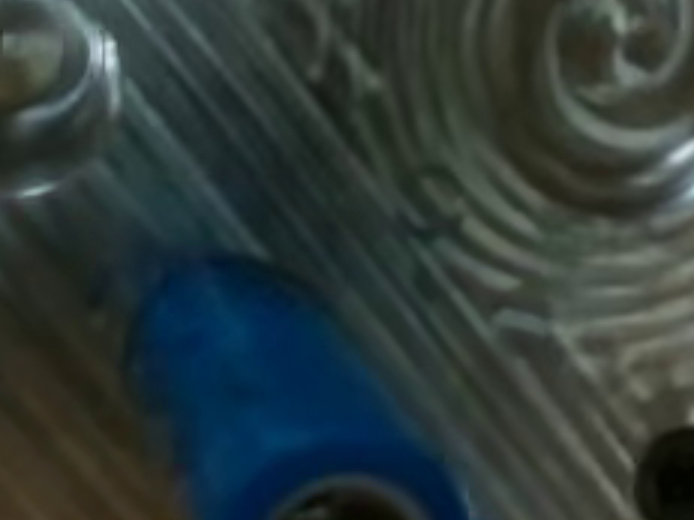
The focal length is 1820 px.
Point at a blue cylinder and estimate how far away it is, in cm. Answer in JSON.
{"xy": [331, 518], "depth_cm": 11.6}
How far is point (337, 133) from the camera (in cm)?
15.7
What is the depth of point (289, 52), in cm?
15.5
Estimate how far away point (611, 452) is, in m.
0.169
